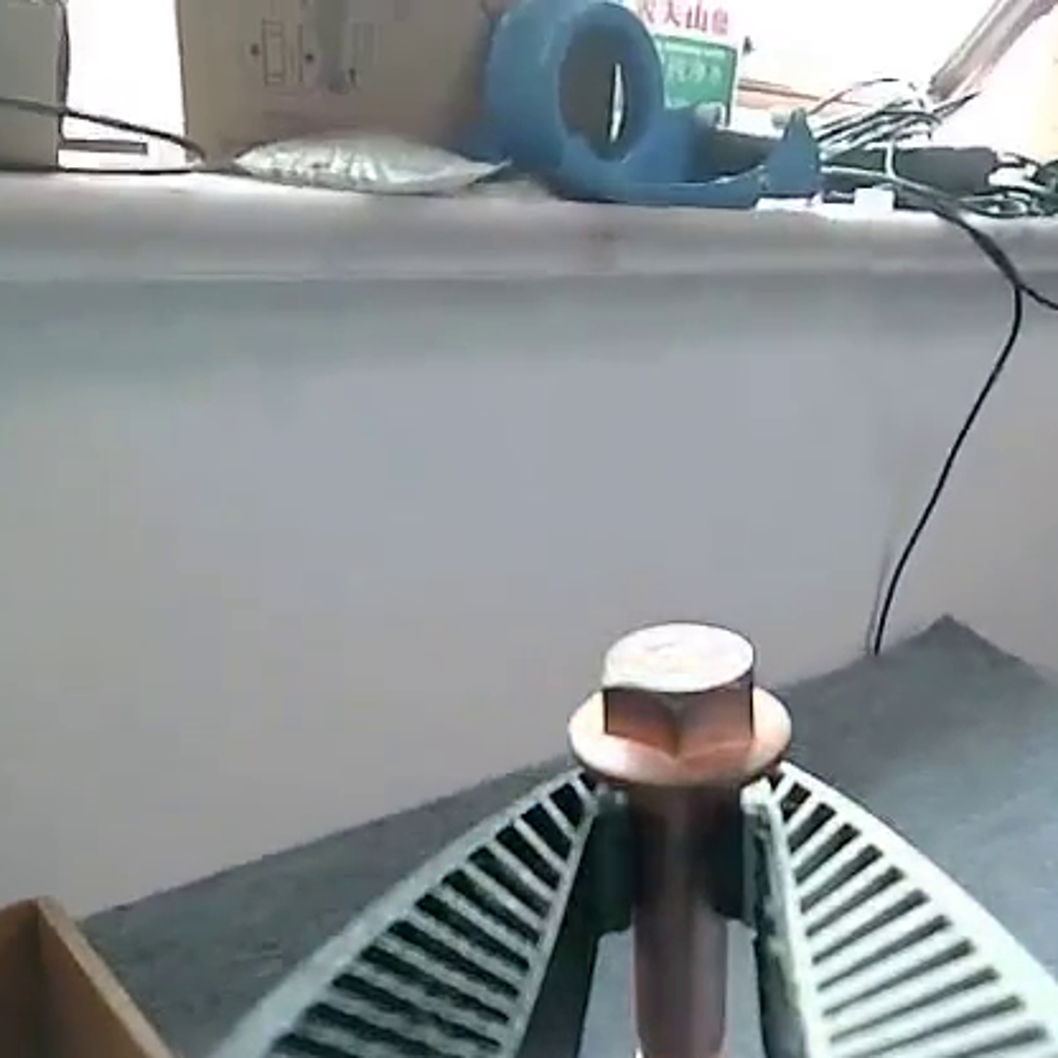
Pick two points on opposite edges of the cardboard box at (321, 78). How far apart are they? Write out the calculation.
Physical span ≈ 12.1 cm
Edge pixels: (184, 78), (479, 78)
Span in the image = 479 − 184 = 295 px
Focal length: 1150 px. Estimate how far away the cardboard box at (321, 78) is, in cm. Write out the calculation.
Distance = focal length × physical span ÷ span in the image = 1150 × 12.1 ÷ 295 = 47.2 cm
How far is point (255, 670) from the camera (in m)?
0.445
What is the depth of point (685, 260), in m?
0.517
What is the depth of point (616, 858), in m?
0.115
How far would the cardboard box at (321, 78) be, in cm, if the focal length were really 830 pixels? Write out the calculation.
Distance = focal length × physical span ÷ span in the image = 830 × 12.1 ÷ 295 = 34.0 cm
